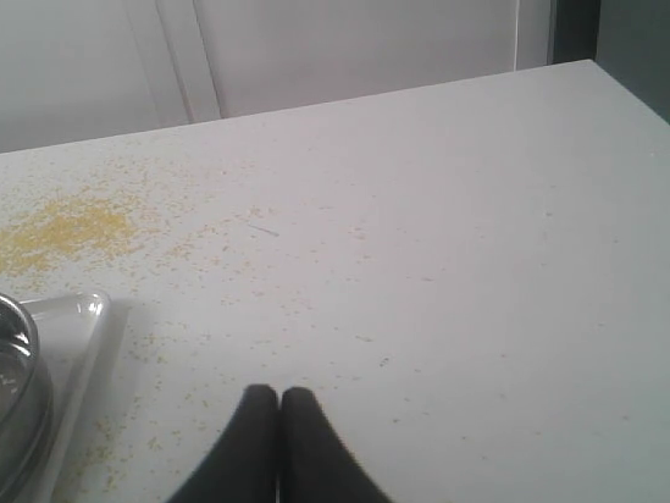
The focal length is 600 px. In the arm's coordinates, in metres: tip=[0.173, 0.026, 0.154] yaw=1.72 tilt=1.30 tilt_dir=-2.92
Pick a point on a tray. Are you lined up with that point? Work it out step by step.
Tray: pixel (84, 327)
Where the gripper would land if it went straight down: below the image
Gap right in the image: about -0.175 m
Gap up in the image: about 0.245 m
Image right, in the arm's axes = (cos(yaw), sin(yaw)) = (cos(1.72), sin(1.72)) = (-0.149, 0.989)
Image up, in the arm's axes = (-sin(yaw), cos(yaw)) = (-0.989, -0.149)
Move = gap right * image right + gap up * image up = -0.175 * (-0.149, 0.989) + 0.245 * (-0.989, -0.149) = (-0.216, -0.210) m
Target = tip + move = (0.173, 0.026) + (-0.216, -0.210) = (-0.043, -0.184) m
Distance to move = sqrt((-0.216)^2 + (-0.210)^2) = 0.301 m
Lined up (within 0.02 m)? 0.301 >= 0.02, so no
